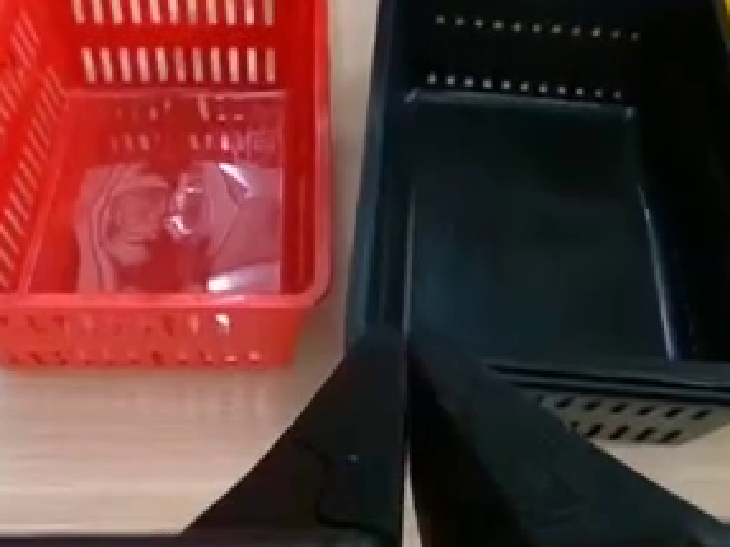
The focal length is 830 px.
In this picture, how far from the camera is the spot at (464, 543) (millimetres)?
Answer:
78 mm.
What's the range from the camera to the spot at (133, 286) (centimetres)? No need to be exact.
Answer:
31 cm.
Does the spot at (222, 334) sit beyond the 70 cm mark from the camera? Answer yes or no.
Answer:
No.
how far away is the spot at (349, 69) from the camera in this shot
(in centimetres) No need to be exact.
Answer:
41 cm.
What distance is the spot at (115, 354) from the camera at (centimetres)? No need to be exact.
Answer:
29 cm.
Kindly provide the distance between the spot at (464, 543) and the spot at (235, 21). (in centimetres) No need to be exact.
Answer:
30 cm.
